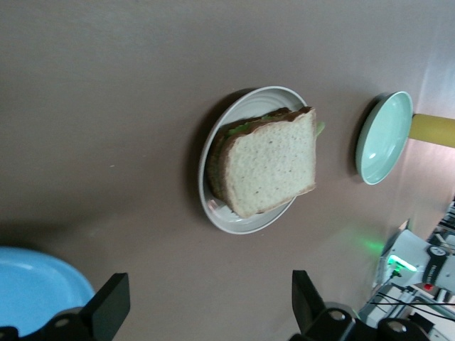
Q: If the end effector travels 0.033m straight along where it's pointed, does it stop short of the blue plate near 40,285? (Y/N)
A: Y
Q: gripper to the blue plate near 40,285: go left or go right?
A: left
